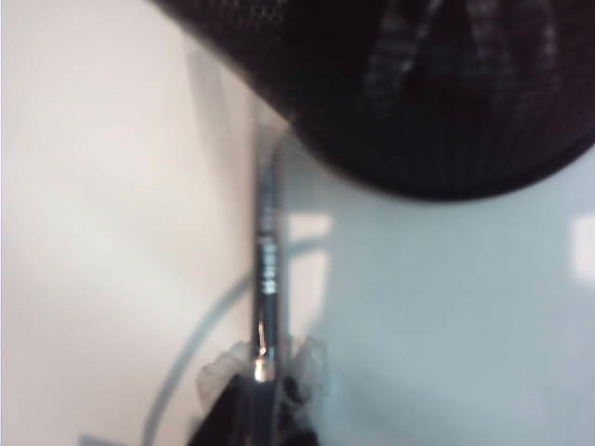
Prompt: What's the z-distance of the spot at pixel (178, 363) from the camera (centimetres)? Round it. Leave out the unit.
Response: 12

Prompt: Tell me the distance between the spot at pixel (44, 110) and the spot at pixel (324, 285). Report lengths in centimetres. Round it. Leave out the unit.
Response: 12

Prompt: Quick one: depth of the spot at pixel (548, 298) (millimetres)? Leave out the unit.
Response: 89

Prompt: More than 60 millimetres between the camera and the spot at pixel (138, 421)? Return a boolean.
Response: true

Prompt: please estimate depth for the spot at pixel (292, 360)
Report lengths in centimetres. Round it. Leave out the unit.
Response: 11

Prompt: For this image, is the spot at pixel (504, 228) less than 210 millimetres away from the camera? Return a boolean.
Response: true

